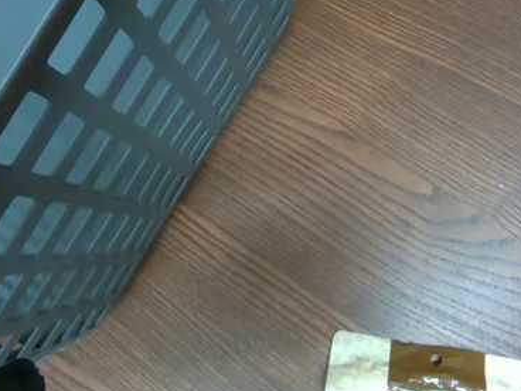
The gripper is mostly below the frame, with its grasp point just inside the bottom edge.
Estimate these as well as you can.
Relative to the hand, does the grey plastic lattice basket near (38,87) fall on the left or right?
To line up with the grey plastic lattice basket near (38,87), the gripper must shift left.
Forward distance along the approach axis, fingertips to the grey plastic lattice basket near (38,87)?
Looking down the gripper's axis, the fingertips are behind the grey plastic lattice basket near (38,87) by 0.076 meters.
